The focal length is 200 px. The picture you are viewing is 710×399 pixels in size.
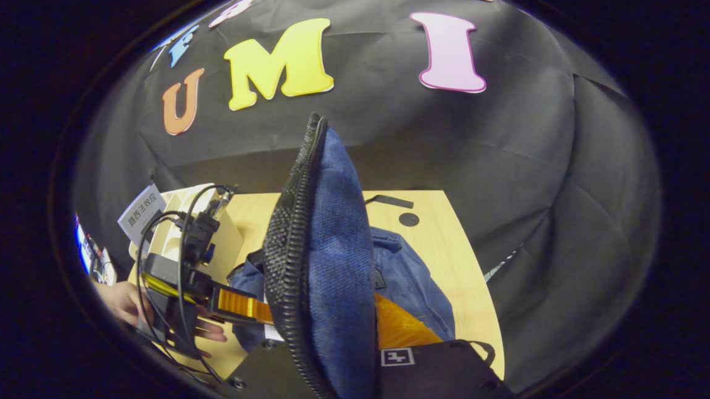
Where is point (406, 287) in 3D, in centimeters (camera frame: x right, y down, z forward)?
(9.1, 17.2, 31.6)

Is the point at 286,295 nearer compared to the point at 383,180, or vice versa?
the point at 286,295

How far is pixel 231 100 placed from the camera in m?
0.51

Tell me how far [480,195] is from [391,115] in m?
0.42

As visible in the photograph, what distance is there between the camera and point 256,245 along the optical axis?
1.634ft

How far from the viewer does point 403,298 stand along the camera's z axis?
0.30 metres

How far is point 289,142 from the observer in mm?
579

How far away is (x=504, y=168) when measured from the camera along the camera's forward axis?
0.52m

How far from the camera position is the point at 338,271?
0.06 metres

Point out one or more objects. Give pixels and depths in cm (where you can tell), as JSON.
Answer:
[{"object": "book", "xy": [142, 212]}, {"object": "cream bookshelf", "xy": [229, 235], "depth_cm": 44.4}, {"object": "bag", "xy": [408, 274], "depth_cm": 34.0}]

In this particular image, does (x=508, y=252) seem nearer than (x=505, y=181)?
No

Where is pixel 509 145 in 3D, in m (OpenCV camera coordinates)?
(0.467, -0.211, 0.474)

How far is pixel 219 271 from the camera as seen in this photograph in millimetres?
369

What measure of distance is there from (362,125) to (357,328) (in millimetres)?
550

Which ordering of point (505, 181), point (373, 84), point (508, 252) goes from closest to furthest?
point (373, 84)
point (505, 181)
point (508, 252)

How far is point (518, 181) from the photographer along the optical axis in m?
0.53

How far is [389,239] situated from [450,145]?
0.36 m

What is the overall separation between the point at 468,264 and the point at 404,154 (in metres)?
0.38
